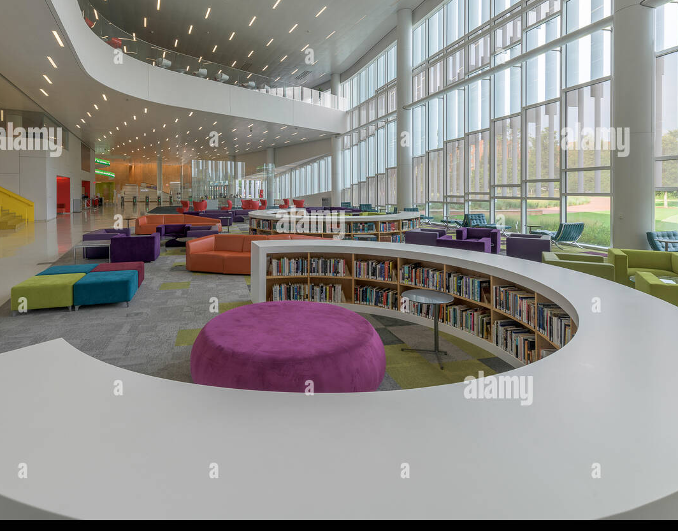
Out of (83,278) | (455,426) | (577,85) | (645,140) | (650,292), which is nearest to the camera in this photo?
(455,426)

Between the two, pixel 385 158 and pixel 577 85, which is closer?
pixel 577 85

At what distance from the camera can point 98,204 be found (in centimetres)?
3446

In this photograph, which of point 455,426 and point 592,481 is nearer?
point 592,481

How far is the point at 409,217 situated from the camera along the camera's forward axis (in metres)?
11.7

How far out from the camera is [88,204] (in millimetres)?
29478

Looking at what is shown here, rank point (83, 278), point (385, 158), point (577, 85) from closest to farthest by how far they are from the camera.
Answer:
point (83, 278) → point (577, 85) → point (385, 158)

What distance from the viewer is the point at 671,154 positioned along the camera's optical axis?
9600 millimetres

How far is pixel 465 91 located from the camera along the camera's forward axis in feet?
50.4

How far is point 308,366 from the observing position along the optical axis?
3034 millimetres

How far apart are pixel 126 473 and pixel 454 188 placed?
16323 millimetres

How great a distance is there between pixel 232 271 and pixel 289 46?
15.4 m

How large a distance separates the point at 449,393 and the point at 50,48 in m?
12.9

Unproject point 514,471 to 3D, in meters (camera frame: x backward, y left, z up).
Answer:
(-1.34, -0.50, -0.59)

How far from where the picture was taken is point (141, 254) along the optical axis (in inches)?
395

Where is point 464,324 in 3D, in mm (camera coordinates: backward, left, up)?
(-5617, -1522, -714)

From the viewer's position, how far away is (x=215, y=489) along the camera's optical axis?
3.93 feet

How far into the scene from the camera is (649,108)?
350 inches

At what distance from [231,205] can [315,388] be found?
27.4 metres

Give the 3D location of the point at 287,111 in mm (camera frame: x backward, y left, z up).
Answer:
(-21230, 2533, 7420)

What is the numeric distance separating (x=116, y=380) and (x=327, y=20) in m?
18.7

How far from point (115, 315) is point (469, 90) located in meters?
13.5
